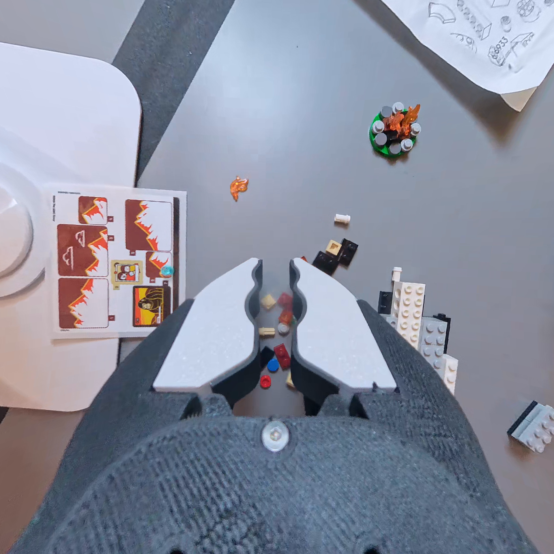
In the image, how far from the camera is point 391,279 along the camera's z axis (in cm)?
16.7

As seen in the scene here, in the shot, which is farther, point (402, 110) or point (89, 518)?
point (402, 110)

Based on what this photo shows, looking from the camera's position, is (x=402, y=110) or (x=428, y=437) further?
(x=402, y=110)

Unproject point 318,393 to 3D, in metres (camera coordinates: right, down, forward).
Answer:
(0.013, 0.035, 0.071)

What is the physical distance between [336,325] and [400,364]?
0.075 ft

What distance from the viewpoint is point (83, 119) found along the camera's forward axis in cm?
14.7

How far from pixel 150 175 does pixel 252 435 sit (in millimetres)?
166

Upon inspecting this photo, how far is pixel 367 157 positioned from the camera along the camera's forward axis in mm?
162

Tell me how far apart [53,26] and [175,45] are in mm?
75

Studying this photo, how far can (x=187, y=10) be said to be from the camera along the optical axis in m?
0.150

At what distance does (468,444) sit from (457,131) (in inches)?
7.80

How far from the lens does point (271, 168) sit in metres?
0.159

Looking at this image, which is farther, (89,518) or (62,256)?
(62,256)

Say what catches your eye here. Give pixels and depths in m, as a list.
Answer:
- sticker sheet (117, 260): 0.153 m
- matte grey table (299, 105): 0.157 m
- small grey-and-black sub-assembly (533, 425): 0.165 m
- finished green campfire disc (394, 132): 0.156 m

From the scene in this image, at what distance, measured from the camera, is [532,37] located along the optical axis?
15.2 cm

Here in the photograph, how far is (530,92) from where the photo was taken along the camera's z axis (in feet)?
0.492

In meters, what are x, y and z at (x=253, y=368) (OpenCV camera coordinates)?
(-0.007, 0.028, 0.072)

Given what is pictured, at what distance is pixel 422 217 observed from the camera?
16.7cm
